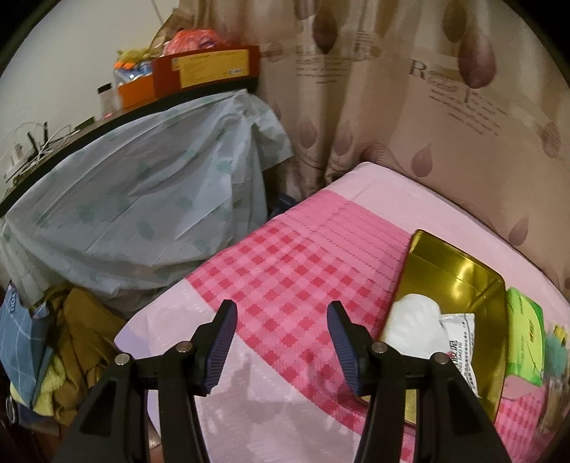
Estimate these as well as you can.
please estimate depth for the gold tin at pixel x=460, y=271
0.240 metres
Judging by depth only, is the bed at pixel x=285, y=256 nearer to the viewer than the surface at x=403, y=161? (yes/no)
yes
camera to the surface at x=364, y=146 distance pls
0.499 metres
